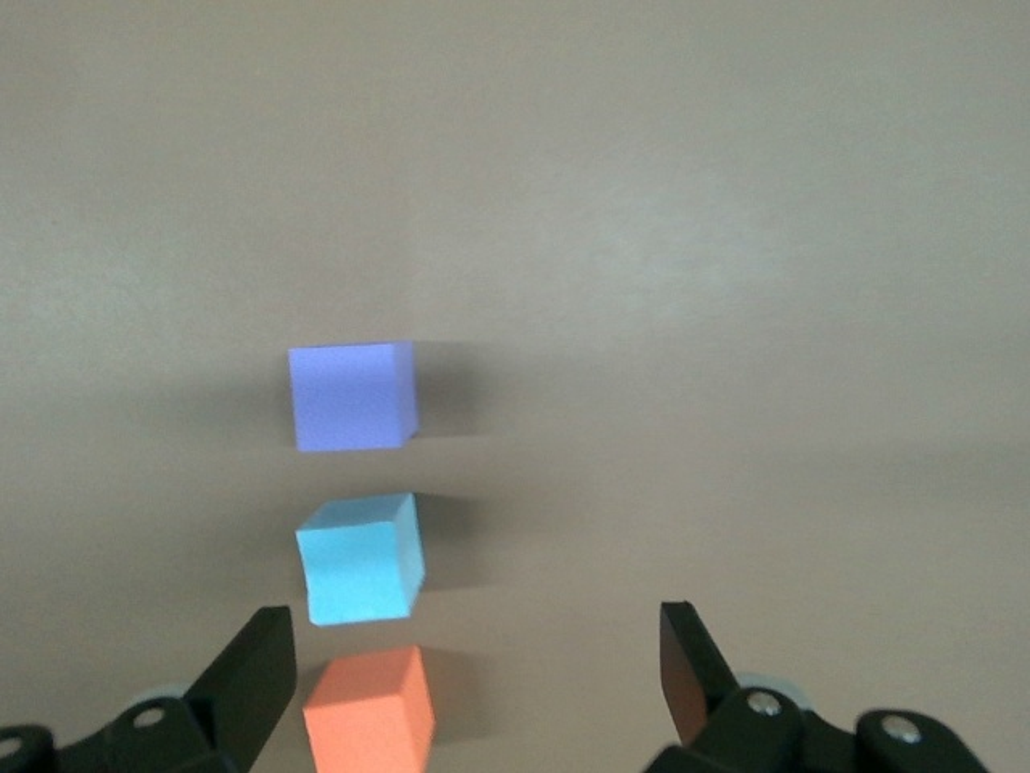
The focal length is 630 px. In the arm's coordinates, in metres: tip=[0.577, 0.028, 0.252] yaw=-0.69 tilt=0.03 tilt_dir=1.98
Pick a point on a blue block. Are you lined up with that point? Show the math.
Blue block: pixel (362, 556)
Going straight down, the gripper lands at: (509, 440)
Gap right in the picture ≈ -0.085 m
Gap up in the picture ≈ -0.057 m
Picture right, in the arm's axes = (cos(yaw), sin(yaw)) = (cos(-0.69), sin(-0.69)) = (0.771, -0.637)
Picture up, in the arm's axes = (-sin(yaw), cos(yaw)) = (0.637, 0.771)
Move = gap right × picture right + gap up × picture up = -0.085 × (0.771, -0.637) + (-0.057) × (0.637, 0.771) = (-0.102, 0.010) m
Target = tip + move = (0.577, 0.028) + (-0.102, 0.010) = (0.475, 0.038) m
Distance to move = √((-0.102)² + 0.010²) = 0.102 m
Lined up (within 0.02 m)? 0.102 ≥ 0.02, so no
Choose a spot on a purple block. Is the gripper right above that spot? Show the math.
Purple block: pixel (351, 393)
Going straight down, the gripper lands at: (509, 440)
Gap right in the picture ≈ -0.086 m
Gap up in the picture ≈ 0.039 m
Picture right, in the arm's axes = (cos(yaw), sin(yaw)) = (cos(-0.69), sin(-0.69)) = (0.771, -0.637)
Picture up, in the arm's axes = (-sin(yaw), cos(yaw)) = (0.637, 0.771)
Move = gap right × picture right + gap up × picture up = -0.086 × (0.771, -0.637) + 0.039 × (0.637, 0.771) = (-0.041, 0.085) m
Target = tip + move = (0.577, 0.028) + (-0.041, 0.085) = (0.536, 0.113) m
Distance to move = √((-0.041)² + 0.085²) = 0.094 m
Lined up (within 0.02 m)? 0.094 ≥ 0.02, so no
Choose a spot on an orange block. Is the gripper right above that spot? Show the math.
Orange block: pixel (372, 715)
Going straight down, the gripper lands at: (509, 440)
Gap right in the picture ≈ -0.086 m
Gap up in the picture ≈ -0.160 m
Picture right, in the arm's axes = (cos(yaw), sin(yaw)) = (cos(-0.69), sin(-0.69)) = (0.771, -0.637)
Picture up, in the arm's axes = (-sin(yaw), cos(yaw)) = (0.637, 0.771)
Move = gap right × picture right + gap up × picture up = -0.086 × (0.771, -0.637) + (-0.160) × (0.637, 0.771) = (-0.168, -0.069) m
Target = tip + move = (0.577, 0.028) + (-0.168, -0.069) = (0.409, -0.041) m
Distance to move = √((-0.168)² + (-0.069)²) = 0.182 m
Lined up (within 0.02 m)? 0.182 ≥ 0.02, so no
